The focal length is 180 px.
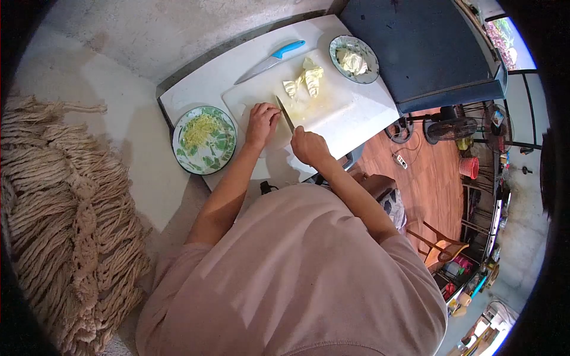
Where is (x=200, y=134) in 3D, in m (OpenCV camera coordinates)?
(-0.240, -0.129, 0.536)

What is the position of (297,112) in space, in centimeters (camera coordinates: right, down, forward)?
(6.9, -20.2, 56.4)

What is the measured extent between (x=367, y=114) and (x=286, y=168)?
373 mm

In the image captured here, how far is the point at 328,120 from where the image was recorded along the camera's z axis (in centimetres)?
58.3

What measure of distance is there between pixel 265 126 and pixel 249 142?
0.210 feet

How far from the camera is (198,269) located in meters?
0.203

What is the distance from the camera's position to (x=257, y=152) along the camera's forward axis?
507mm

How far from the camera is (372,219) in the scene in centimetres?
37.2

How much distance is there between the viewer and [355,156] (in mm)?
634

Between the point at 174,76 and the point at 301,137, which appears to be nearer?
the point at 301,137

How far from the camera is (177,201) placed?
0.416 meters

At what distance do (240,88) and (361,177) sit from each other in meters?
1.317

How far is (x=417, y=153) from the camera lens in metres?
1.519

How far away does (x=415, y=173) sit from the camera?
1537 mm

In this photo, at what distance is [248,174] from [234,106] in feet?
0.786

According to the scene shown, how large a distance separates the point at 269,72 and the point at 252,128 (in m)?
0.215

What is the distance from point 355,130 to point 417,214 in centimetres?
187.0

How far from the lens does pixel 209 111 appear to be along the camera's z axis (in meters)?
0.519

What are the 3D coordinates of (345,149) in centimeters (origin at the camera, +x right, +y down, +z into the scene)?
(24.8, -9.2, 61.6)
